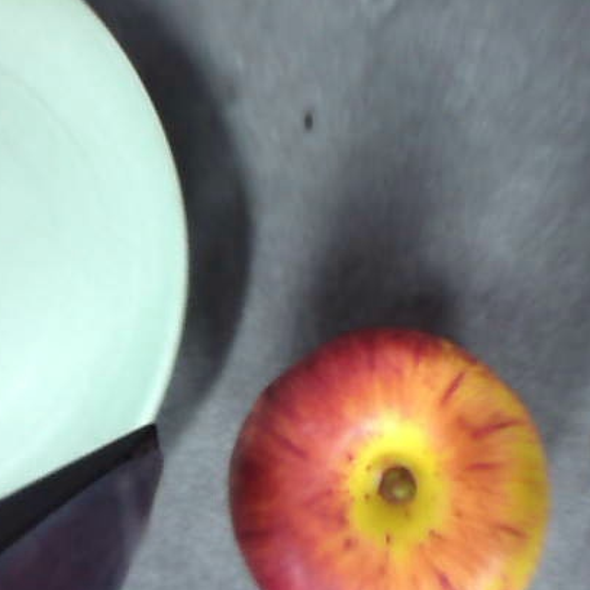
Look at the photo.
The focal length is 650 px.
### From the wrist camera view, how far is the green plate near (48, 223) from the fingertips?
12.6 cm

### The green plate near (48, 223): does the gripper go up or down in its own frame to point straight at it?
Up

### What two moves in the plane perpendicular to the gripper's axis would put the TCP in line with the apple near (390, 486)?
Right: 0.1 cm; down: 0.6 cm

